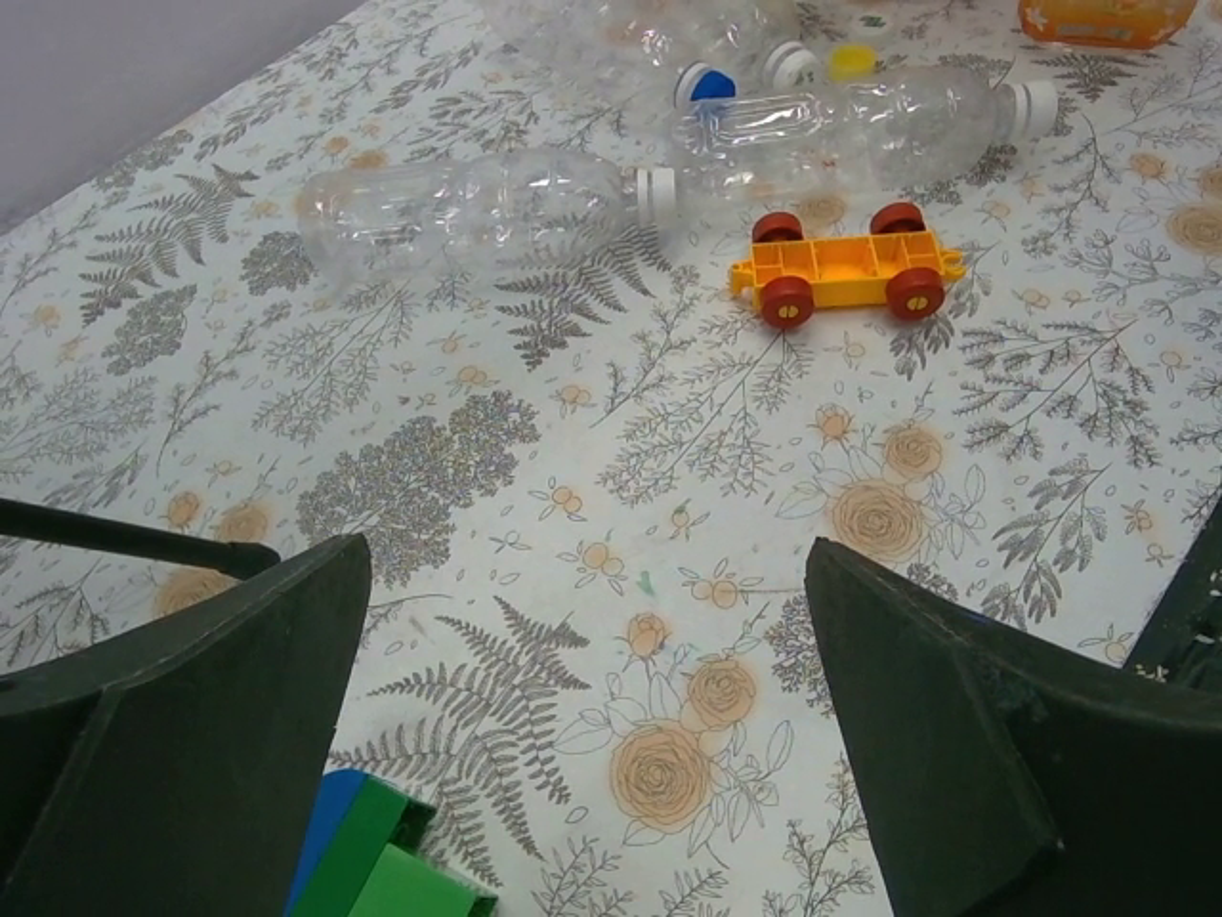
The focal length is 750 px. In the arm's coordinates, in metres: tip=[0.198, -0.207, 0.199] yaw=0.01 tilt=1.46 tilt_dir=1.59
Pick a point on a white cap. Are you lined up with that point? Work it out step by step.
White cap: at (1037, 104)
Where the gripper would land, going straight down: (642, 755)
Offset right in the picture ≈ 0.229 m
Offset up in the picture ≈ 0.320 m
Picture right, in the arm's axes = (cos(yaw), sin(yaw)) = (cos(0.01), sin(0.01)) = (1.000, 0.010)
Picture up, in the arm's axes = (-sin(yaw), cos(yaw)) = (-0.010, 1.000)
Move = offset right * picture right + offset up * picture up = 0.229 * (1.000, 0.010) + 0.320 * (-0.010, 1.000) = (0.226, 0.322) m
Goal = tip + move = (0.198, -0.207) + (0.226, 0.322) = (0.424, 0.115) m
Length of the move = sqrt(0.226^2 + 0.322^2) = 0.393 m
Lined up (within 0.02 m)? 0.393 >= 0.02, so no
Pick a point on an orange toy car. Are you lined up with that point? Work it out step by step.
Orange toy car: at (898, 268)
Where the gripper would land, going straight down: (642, 755)
Offset right in the picture ≈ 0.143 m
Offset up in the picture ≈ 0.234 m
Picture right, in the arm's axes = (cos(yaw), sin(yaw)) = (cos(0.01), sin(0.01)) = (1.000, 0.010)
Picture up, in the arm's axes = (-sin(yaw), cos(yaw)) = (-0.010, 1.000)
Move = offset right * picture right + offset up * picture up = 0.143 * (1.000, 0.010) + 0.234 * (-0.010, 1.000) = (0.141, 0.235) m
Goal = tip + move = (0.198, -0.207) + (0.141, 0.235) = (0.339, 0.028) m
Length of the move = sqrt(0.141^2 + 0.235^2) = 0.274 m
Lined up (within 0.02 m)? 0.274 >= 0.02, so no
